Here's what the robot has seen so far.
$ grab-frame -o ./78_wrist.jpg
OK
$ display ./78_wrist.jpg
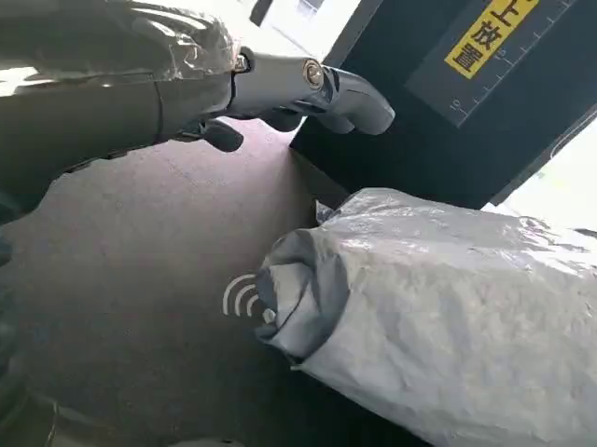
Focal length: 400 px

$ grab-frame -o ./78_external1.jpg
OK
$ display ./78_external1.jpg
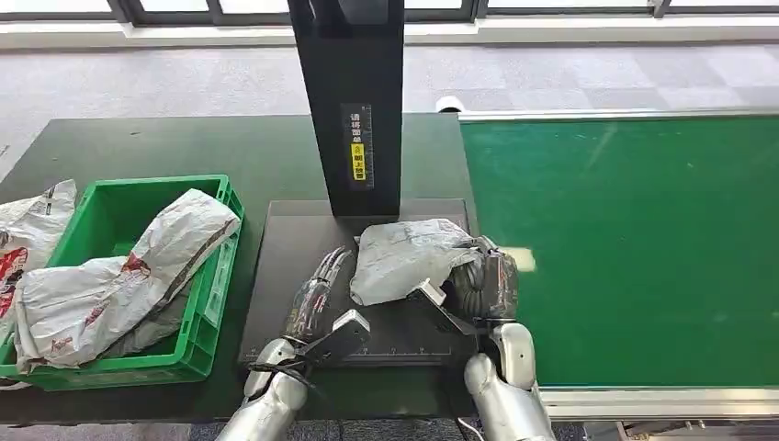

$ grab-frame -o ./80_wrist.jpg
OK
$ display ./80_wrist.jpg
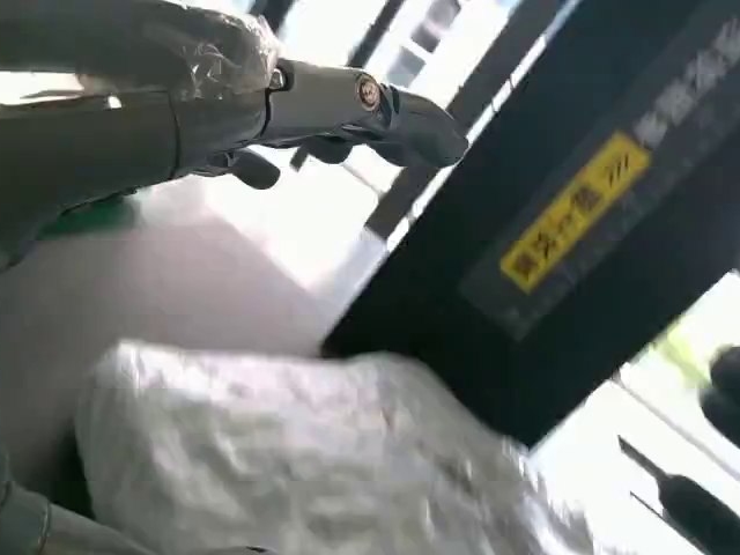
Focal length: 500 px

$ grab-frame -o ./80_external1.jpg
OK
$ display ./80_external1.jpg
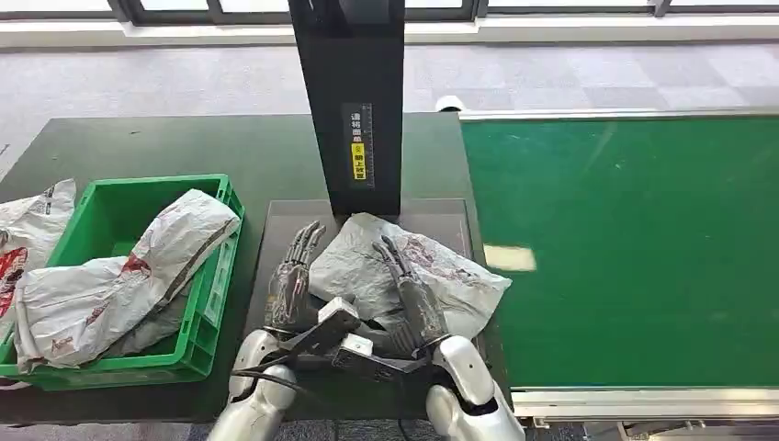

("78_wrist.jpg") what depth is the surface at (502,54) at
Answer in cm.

24.9 centimeters.

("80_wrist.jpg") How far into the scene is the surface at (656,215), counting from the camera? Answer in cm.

26.2 centimeters.

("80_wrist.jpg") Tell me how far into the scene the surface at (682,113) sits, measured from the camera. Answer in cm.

25.1 centimeters.

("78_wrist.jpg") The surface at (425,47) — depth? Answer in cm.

26.4 centimeters.

